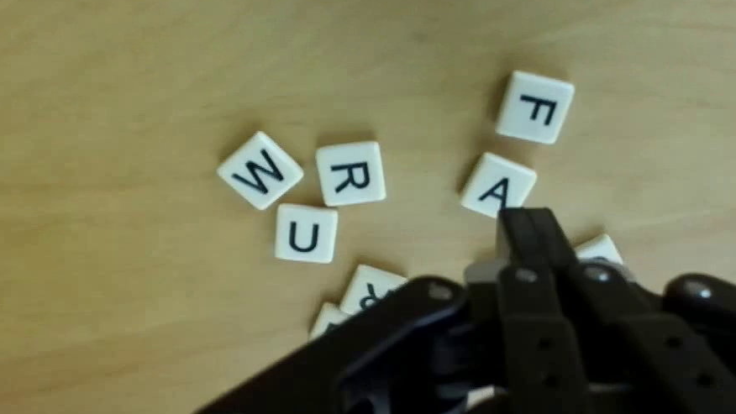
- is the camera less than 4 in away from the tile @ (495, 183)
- no
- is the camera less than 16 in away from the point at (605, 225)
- yes
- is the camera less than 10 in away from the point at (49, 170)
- yes
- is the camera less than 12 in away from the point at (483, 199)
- yes
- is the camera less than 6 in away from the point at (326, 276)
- no
